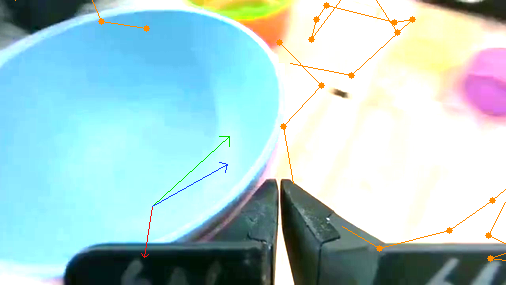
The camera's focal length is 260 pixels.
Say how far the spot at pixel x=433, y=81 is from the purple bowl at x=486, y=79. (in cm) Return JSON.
{"value_cm": 8.3}
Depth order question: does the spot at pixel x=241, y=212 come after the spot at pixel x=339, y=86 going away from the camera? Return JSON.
{"value": false}
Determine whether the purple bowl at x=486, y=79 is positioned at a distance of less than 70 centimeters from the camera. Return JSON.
{"value": true}
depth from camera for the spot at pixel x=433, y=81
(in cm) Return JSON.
{"value_cm": 43.6}
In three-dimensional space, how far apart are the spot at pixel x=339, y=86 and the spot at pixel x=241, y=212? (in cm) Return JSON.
{"value_cm": 40.7}
